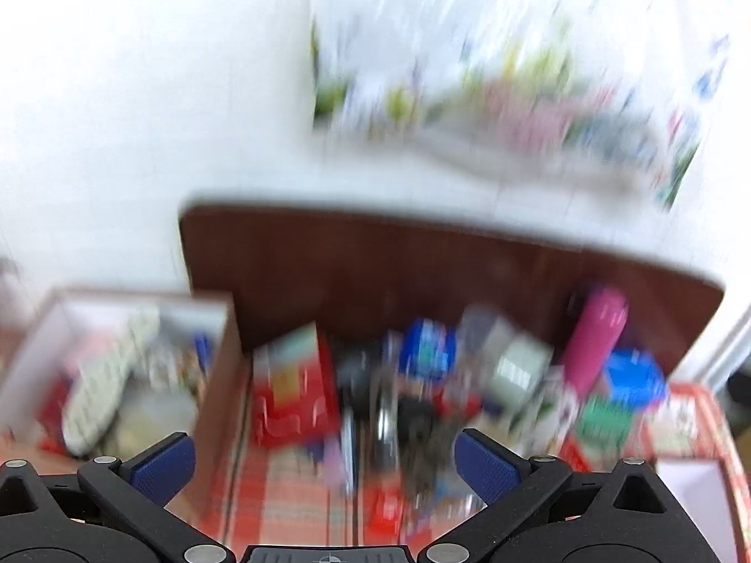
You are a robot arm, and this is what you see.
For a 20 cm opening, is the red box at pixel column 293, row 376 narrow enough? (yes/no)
yes
